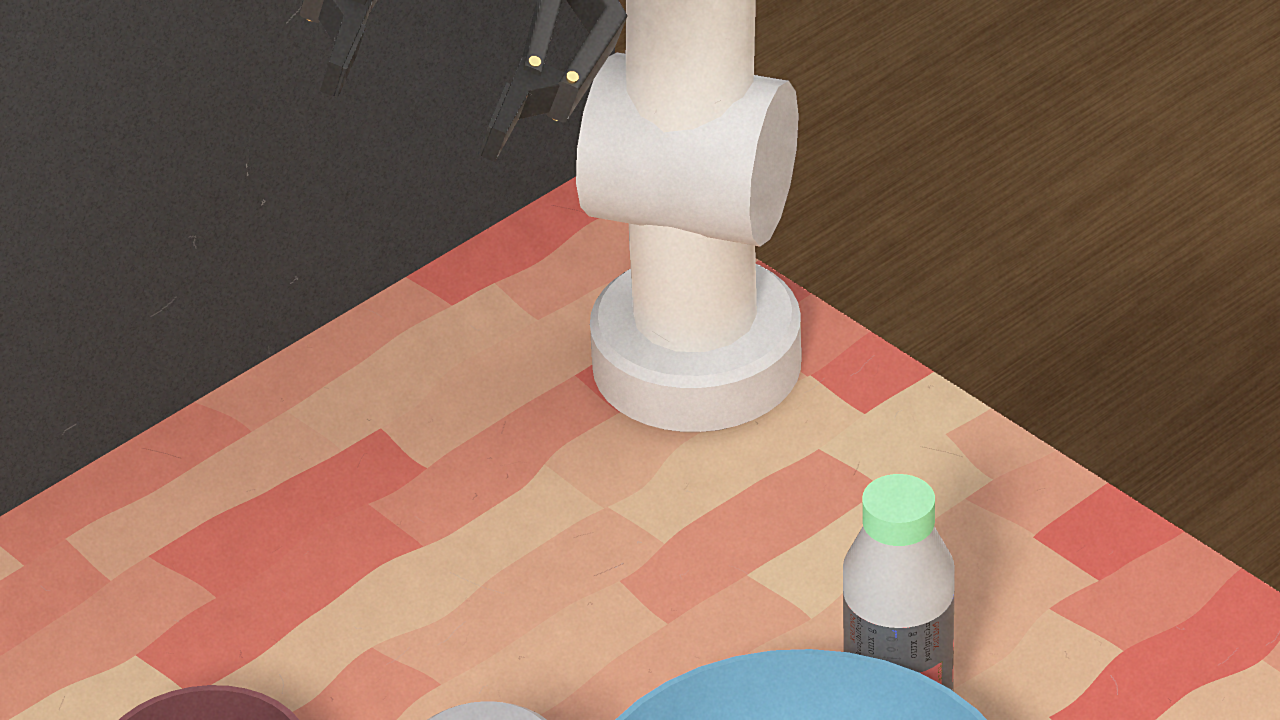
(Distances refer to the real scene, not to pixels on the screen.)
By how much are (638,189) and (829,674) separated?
257mm

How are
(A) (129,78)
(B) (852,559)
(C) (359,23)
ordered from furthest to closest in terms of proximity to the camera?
(A) (129,78) > (B) (852,559) > (C) (359,23)

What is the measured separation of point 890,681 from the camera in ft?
5.68

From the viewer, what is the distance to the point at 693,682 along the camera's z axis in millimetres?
1731

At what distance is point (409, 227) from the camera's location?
202.3cm

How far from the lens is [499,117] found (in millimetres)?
1515

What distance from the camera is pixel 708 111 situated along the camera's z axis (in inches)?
72.83

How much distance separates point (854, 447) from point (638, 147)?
18.3cm

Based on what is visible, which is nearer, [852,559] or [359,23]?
[359,23]

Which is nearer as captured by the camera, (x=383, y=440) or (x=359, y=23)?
(x=359, y=23)

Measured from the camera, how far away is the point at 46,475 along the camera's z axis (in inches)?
75.81

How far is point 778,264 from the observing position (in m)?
3.54

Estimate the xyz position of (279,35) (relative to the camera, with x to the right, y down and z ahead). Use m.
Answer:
(-0.165, -0.148, 1.896)

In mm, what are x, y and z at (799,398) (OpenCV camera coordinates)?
(75, 18, 1958)

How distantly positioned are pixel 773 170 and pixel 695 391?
11.3 cm

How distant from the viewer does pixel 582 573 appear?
6.142 feet

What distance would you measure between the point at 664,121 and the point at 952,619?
0.882ft

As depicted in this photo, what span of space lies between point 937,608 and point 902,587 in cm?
2.1

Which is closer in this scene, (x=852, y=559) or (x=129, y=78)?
(x=852, y=559)

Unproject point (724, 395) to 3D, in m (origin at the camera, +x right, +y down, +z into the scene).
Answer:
(0.039, 0.016, 1.924)

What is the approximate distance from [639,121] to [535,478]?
180mm

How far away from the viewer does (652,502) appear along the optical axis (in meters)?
1.91

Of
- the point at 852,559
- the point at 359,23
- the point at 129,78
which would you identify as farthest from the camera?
the point at 129,78
